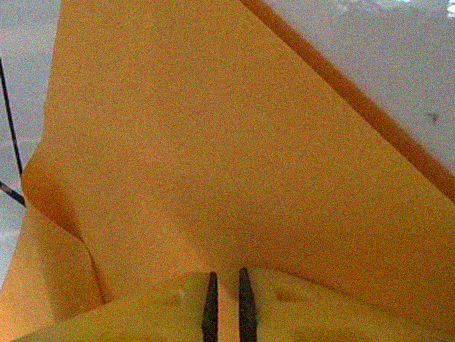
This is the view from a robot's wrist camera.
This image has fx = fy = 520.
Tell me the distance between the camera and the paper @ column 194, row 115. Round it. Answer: Around 0.10 m.
